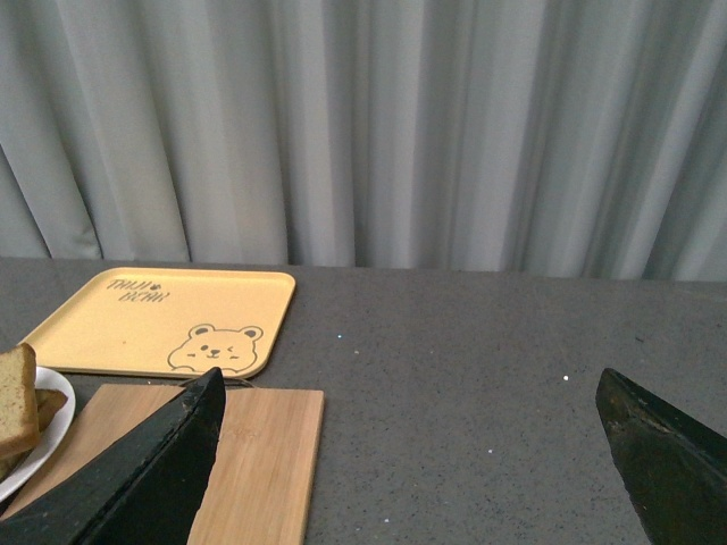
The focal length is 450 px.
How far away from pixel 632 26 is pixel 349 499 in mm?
615

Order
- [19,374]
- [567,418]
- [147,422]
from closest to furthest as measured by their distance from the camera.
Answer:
1. [147,422]
2. [19,374]
3. [567,418]

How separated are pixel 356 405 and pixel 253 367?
127 millimetres

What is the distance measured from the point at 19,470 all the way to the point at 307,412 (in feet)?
0.81

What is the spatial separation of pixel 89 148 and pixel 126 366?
347mm

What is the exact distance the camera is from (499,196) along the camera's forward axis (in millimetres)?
668

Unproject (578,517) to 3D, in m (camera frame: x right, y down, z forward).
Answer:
(0.175, 0.196, 0.366)

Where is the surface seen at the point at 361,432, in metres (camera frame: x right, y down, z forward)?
(-0.003, 0.151, 0.443)

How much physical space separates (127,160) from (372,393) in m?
0.48

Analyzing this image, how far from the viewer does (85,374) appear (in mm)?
518

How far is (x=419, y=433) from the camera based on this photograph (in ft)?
1.45

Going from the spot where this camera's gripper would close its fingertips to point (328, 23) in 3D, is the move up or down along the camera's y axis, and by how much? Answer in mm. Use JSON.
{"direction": "up", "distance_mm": 340}

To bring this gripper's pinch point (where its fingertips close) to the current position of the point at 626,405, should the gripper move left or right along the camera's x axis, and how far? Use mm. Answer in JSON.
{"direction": "right", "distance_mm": 44}

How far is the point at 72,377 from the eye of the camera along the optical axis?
51.4 cm

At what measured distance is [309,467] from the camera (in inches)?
15.34

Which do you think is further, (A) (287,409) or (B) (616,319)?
(B) (616,319)

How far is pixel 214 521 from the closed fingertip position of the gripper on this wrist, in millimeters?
321

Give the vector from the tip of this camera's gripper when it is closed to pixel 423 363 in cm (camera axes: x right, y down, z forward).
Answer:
(6.1, 7.8, 42.8)

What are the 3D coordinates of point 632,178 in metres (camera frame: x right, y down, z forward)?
(0.394, -0.146, 0.660)

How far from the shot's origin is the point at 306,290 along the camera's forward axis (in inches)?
26.62

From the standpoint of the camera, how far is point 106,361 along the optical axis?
53.2cm

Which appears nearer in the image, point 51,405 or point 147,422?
point 147,422

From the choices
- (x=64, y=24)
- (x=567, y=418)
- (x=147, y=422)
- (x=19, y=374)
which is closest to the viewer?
(x=147, y=422)

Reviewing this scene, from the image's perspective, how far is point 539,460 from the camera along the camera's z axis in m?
0.41

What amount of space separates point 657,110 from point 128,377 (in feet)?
2.48

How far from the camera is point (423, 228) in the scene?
71.6 cm

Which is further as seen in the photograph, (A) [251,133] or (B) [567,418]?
(A) [251,133]
